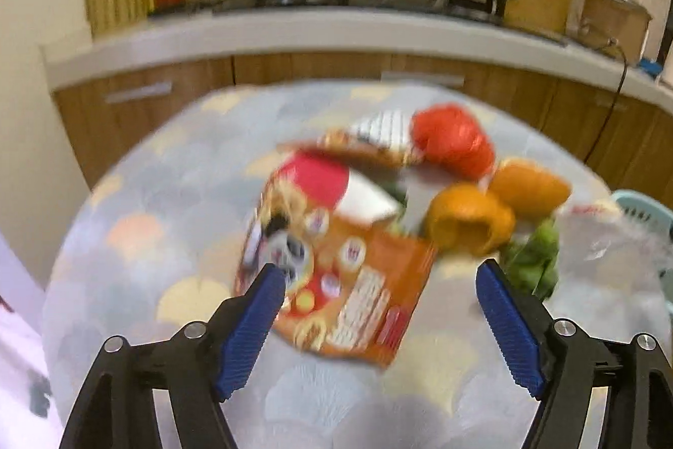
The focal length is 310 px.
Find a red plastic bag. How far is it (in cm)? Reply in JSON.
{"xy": [450, 138], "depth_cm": 26.4}
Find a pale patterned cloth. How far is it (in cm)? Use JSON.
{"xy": [433, 430], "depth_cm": 12.7}
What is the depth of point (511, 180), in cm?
22.8
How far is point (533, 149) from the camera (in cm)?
35.7
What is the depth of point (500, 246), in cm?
22.3
